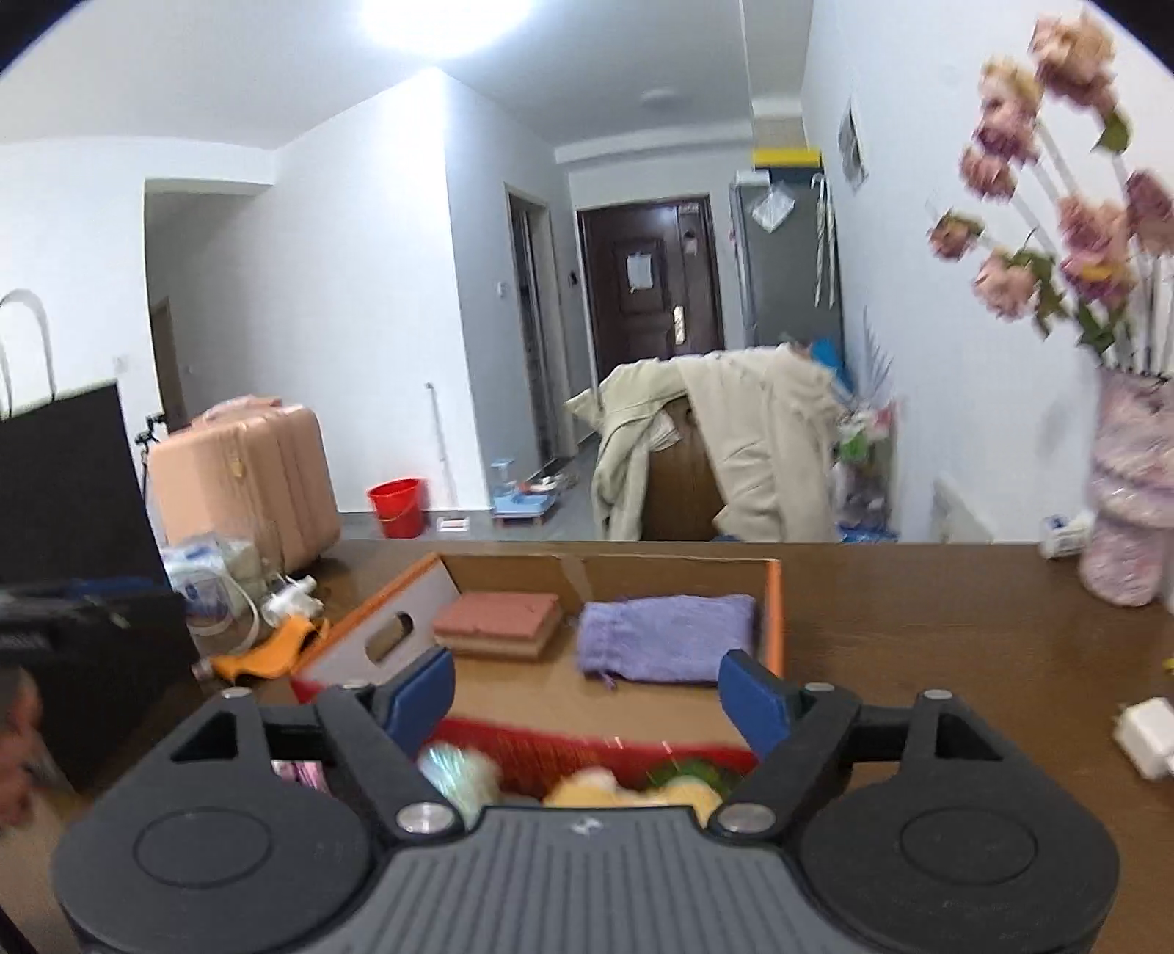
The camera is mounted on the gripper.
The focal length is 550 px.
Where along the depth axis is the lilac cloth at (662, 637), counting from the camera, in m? 0.415
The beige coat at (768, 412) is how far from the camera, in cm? 103.1
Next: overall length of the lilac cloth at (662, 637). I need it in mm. 137
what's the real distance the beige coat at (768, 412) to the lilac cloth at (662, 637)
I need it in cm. 75.5
